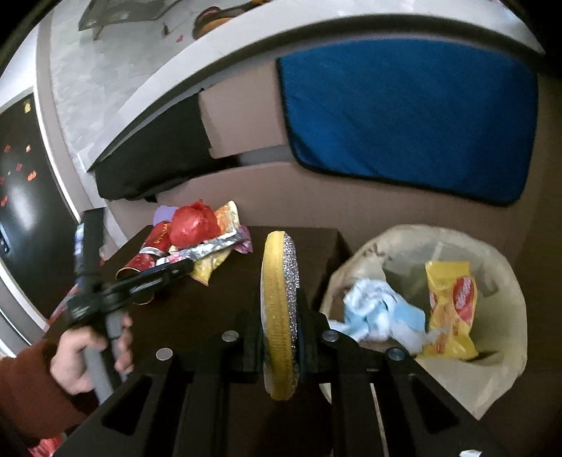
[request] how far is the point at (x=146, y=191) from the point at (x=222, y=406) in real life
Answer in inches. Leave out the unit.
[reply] 23.0
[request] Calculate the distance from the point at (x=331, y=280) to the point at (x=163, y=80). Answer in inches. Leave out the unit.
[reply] 16.5
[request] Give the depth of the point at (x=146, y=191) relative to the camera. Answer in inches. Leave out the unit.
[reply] 19.3
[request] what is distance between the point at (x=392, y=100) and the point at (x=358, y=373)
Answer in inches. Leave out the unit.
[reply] 10.6
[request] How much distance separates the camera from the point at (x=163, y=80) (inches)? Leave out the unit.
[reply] 10.4
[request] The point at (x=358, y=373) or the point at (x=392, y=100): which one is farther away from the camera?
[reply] point at (x=392, y=100)
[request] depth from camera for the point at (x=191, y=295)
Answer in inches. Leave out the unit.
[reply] 11.8
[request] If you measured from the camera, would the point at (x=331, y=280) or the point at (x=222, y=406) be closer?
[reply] point at (x=222, y=406)
